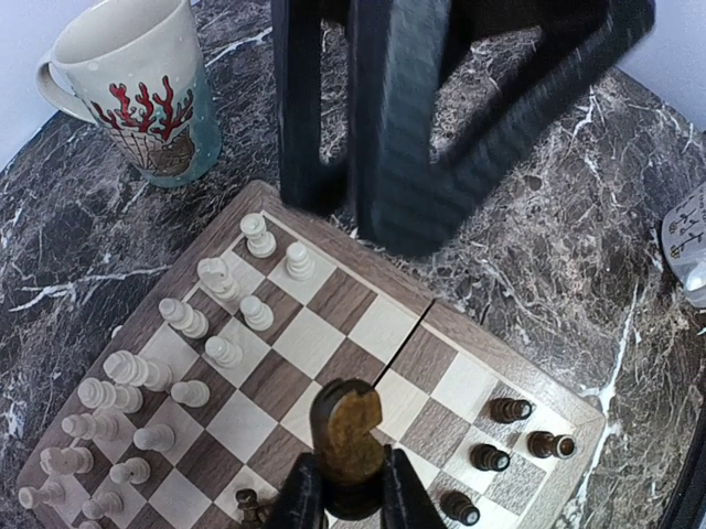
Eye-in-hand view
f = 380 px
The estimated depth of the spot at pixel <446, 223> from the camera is 68 millimeters.
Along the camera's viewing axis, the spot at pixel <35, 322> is 234 millimeters out.
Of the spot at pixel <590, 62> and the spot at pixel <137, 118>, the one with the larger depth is the spot at pixel <137, 118>.
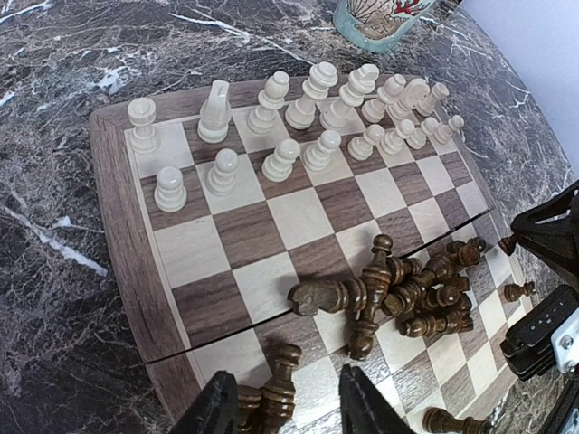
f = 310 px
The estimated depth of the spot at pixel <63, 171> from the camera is 160 millimeters.
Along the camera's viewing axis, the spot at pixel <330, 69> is 150 millimeters out.
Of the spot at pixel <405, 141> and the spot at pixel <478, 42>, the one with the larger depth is the spot at pixel <478, 42>.
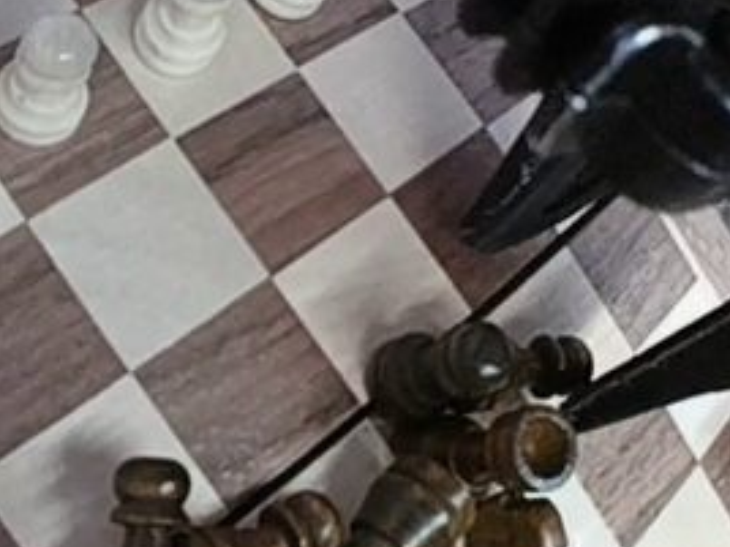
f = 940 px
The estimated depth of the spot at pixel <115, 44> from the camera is 160 millimeters.
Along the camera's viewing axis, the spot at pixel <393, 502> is 145 millimeters out.
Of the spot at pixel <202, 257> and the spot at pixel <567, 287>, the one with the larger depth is the spot at pixel <567, 287>.
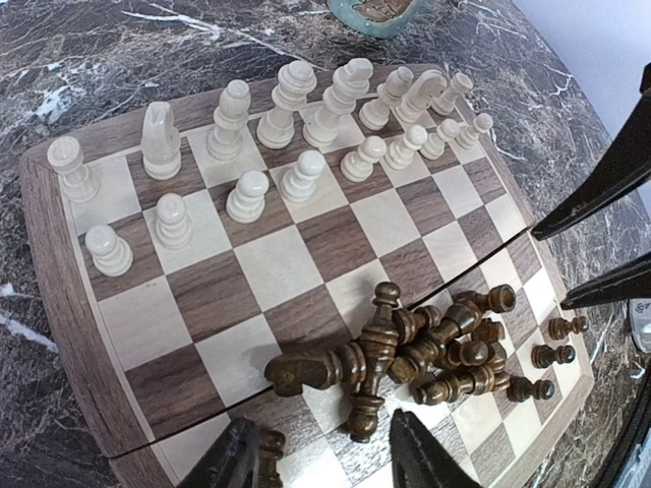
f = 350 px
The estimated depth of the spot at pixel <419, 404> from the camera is 141 millimeters.
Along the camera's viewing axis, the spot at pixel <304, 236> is 157 millimeters out.
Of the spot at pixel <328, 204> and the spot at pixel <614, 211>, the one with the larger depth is the spot at pixel <614, 211>.
